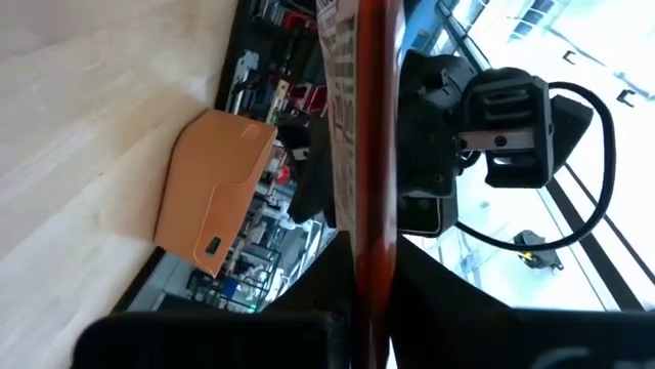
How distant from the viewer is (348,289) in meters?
0.067

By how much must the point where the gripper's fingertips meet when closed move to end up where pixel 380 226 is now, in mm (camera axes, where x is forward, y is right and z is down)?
(-41, 0, -10)

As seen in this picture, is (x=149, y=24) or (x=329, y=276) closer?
(x=329, y=276)

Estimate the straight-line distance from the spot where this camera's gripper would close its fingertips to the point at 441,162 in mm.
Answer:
95

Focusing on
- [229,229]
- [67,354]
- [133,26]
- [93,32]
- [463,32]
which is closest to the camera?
[93,32]

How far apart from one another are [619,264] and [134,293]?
2.494m

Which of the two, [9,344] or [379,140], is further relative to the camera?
[9,344]

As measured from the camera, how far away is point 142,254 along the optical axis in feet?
1.756

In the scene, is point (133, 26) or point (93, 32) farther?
point (133, 26)

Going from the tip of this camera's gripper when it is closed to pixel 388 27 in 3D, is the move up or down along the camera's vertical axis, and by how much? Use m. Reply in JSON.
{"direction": "up", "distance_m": 0.047}

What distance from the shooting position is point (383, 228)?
68mm

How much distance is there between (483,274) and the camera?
3.050 m

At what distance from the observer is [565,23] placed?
3.466 m

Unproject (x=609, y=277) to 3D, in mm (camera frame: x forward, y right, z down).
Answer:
(1947, 1665, 542)

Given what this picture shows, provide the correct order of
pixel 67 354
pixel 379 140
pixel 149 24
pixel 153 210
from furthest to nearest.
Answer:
pixel 153 210 → pixel 67 354 → pixel 149 24 → pixel 379 140

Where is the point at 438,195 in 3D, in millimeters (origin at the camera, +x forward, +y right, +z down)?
(187, 62, 5)

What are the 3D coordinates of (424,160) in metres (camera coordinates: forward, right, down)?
(0.185, 0.053, -0.014)

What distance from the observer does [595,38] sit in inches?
120.58

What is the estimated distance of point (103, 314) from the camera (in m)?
0.473

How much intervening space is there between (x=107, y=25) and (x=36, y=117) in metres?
0.081

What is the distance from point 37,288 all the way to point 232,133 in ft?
0.943

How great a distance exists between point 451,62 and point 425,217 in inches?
4.78

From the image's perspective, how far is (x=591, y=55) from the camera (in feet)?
9.858

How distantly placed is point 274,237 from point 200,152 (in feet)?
12.314

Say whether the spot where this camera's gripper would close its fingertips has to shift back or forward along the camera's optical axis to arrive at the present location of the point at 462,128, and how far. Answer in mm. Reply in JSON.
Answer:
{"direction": "forward", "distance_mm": 77}

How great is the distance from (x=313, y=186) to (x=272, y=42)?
1.391 ft

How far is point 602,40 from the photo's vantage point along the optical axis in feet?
9.746
